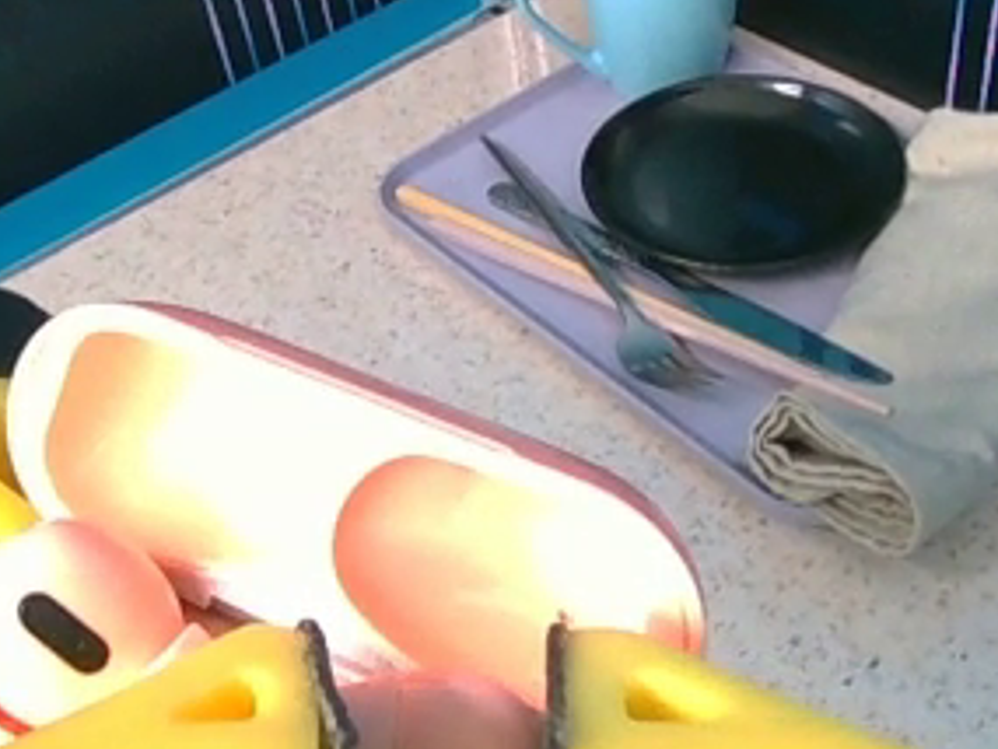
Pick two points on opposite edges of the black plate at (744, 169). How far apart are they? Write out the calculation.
Actual span ≈ 15.1 cm
Edges: (579, 175), (905, 175)
Apparent span = 905 - 579 = 326 px
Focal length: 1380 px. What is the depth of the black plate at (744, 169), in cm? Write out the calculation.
Depth = focal length * actual span / apparent span = 1380 * 15.1 / 326 = 63.9 cm
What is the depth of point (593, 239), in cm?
64.2
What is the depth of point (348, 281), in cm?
66.3
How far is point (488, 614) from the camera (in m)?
0.105
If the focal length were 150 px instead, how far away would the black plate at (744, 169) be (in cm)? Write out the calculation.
Depth = focal length * actual span / apparent span = 150 * 15.1 / 326 = 6.9 cm
